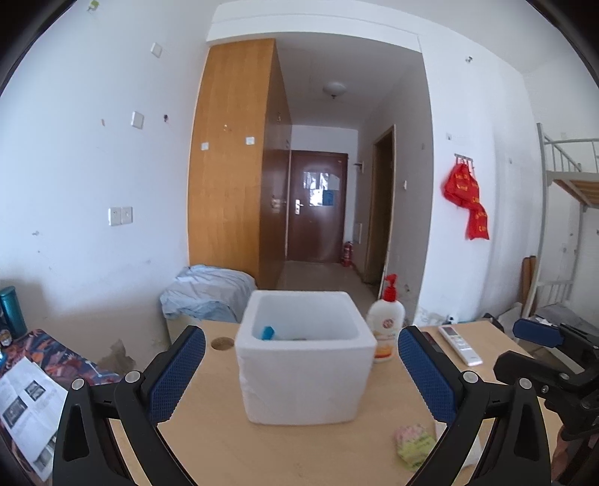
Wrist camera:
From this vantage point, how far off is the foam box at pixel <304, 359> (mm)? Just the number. 256
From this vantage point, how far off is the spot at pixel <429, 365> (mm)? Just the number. 76
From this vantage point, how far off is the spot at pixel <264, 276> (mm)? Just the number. 1979
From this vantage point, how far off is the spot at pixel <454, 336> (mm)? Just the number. 496
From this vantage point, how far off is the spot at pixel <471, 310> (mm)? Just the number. 1688
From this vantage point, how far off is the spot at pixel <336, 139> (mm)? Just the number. 3783
